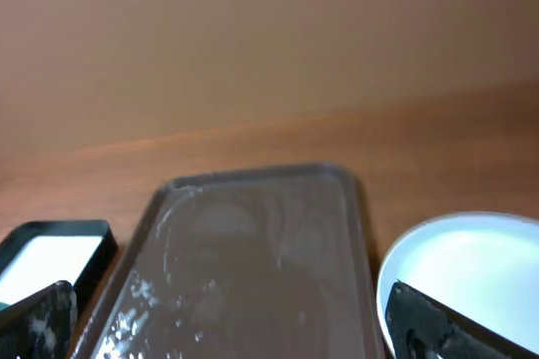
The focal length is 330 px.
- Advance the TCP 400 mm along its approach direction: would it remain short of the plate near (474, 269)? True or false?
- False
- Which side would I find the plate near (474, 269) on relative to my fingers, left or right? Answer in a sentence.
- Aligning the TCP with the plate near (474, 269) requires a shift to the right.
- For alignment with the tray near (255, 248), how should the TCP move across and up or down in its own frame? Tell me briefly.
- Move the gripper 26 mm right and 169 mm down.
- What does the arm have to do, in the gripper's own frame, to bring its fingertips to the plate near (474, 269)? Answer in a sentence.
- The gripper should go 223 mm right, 129 mm down and 164 mm forward.
